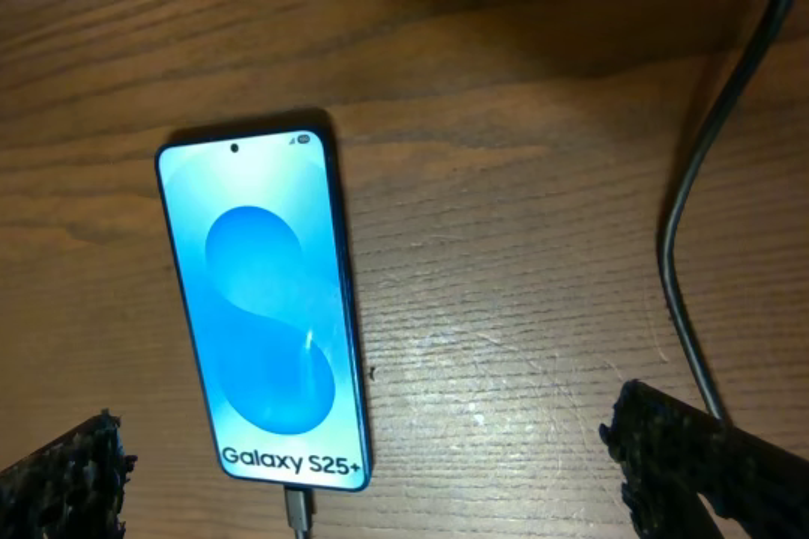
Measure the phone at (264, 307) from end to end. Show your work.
Physical size ~ 15.4 cm
Endpoints: (242, 129), (286, 483)
Size in the image = sqrt((286 - 242)**2 + (483 - 129)**2) = 357 px
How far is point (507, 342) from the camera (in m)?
0.183
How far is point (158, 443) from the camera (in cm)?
24.5
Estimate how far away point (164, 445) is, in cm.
24.4
